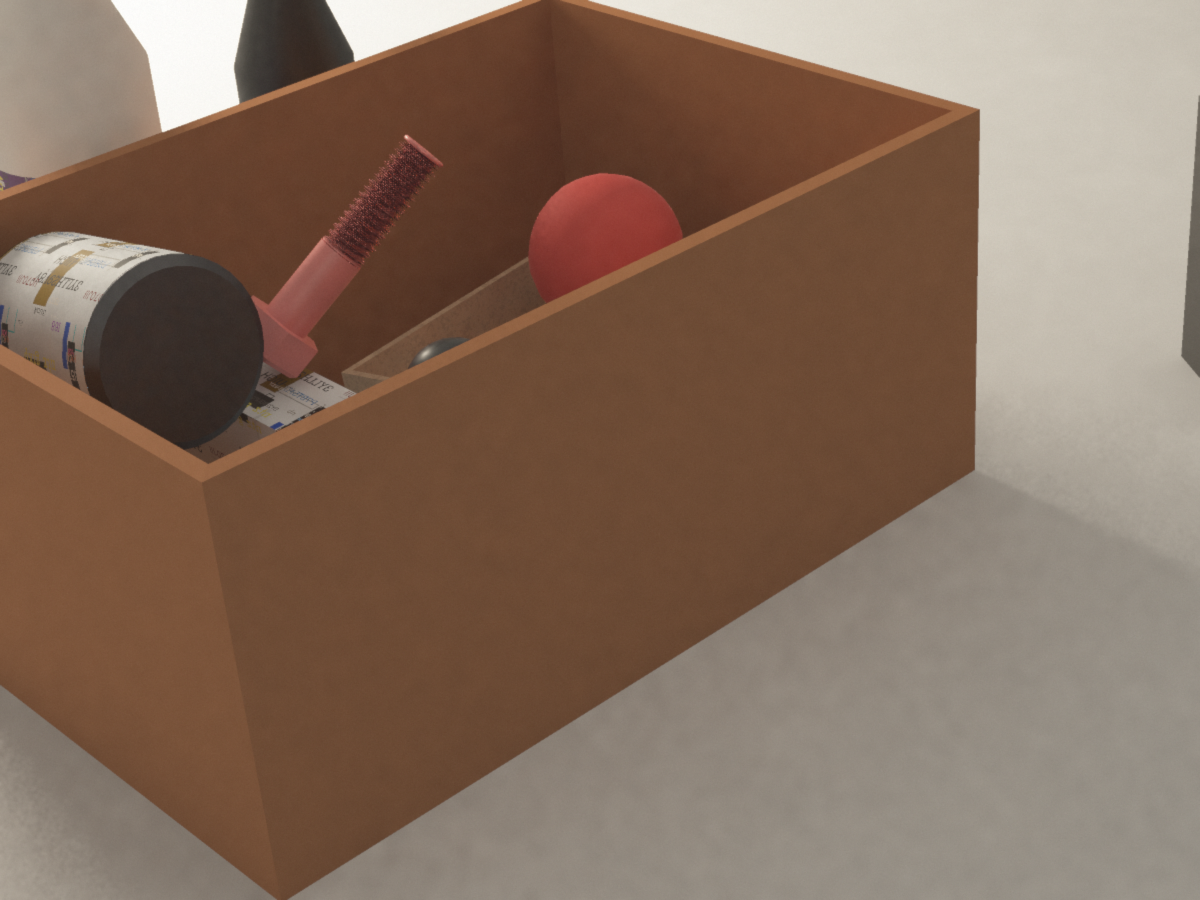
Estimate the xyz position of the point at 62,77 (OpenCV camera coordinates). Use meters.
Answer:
(-0.228, -0.158, 0.936)

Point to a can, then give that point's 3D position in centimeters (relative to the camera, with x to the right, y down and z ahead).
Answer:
(135, 330), at (-16.9, -4.4, 80.5)

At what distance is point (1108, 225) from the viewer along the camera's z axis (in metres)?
1.19

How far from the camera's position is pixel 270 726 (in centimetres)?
73.2

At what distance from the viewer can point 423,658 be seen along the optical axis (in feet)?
2.53

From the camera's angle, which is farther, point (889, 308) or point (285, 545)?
point (889, 308)

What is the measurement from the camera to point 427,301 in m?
1.06

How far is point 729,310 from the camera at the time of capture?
2.708ft

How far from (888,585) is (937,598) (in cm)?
2.2

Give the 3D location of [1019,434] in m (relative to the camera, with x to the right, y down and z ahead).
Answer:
(0.190, -0.007, 1.002)

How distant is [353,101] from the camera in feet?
3.26

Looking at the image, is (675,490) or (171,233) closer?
(675,490)

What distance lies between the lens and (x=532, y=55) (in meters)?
1.06

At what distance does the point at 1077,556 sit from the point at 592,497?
22.8cm

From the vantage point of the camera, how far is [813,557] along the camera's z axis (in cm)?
91.5

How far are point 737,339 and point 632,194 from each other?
13.6cm

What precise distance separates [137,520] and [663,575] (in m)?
0.22

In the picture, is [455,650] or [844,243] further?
[844,243]
